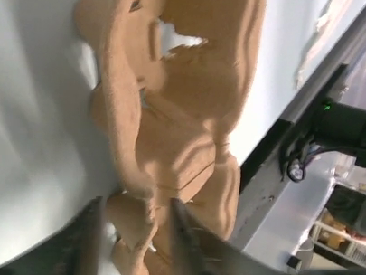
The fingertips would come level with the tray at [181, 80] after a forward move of 0.073 m.
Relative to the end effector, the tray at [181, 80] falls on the right.
